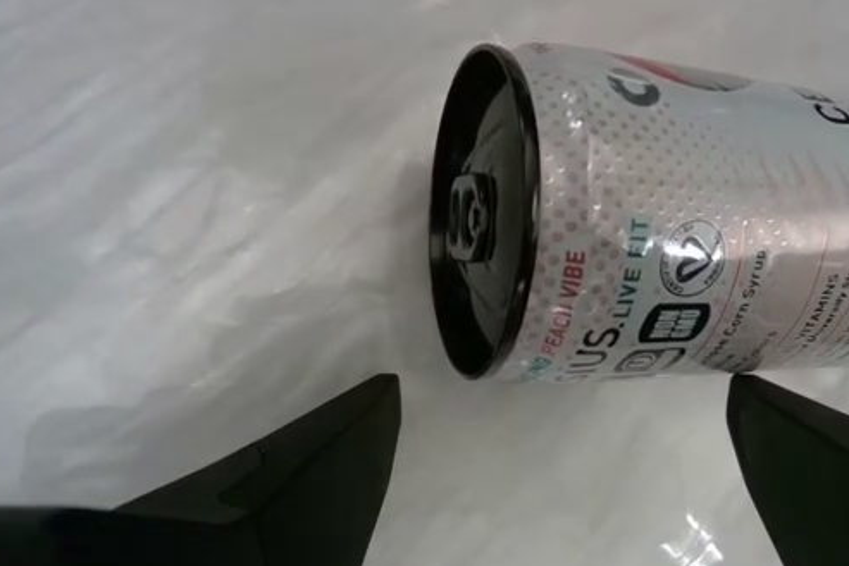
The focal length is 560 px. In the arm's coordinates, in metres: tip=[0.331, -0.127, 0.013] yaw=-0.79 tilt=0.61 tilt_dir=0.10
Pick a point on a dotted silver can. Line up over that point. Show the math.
Dotted silver can: at (731, 243)
Where the gripper would land: (517, 391)
Gap right in the picture ≈ 0.011 m
Gap up in the picture ≈ 0.026 m
Picture right, in the arm's axes = (cos(yaw), sin(yaw)) = (cos(-0.79), sin(-0.79)) = (0.704, -0.710)
Picture up, in the arm's axes = (-sin(yaw), cos(yaw)) = (0.710, 0.704)
Move = gap right × picture right + gap up × picture up = 0.011 × (0.704, -0.710) + 0.026 × (0.710, 0.704) = (0.026, 0.010) m
Goal = tip + move = (0.331, -0.127) + (0.026, 0.010) = (0.357, -0.117) m
Length of the move = √(0.026² + 0.010²) = 0.028 m
Already lined up (within 0.02 m)? 0.028 ≥ 0.02, so no
